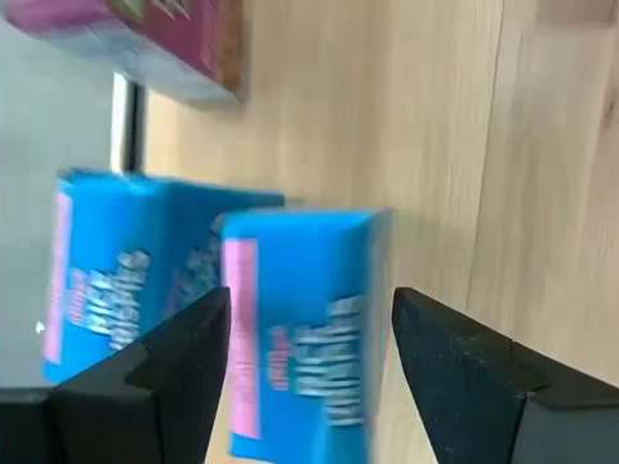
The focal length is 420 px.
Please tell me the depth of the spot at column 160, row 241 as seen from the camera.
0.118 m.
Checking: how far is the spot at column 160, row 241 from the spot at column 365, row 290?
0.061 m.
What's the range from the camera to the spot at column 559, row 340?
0.248 m.
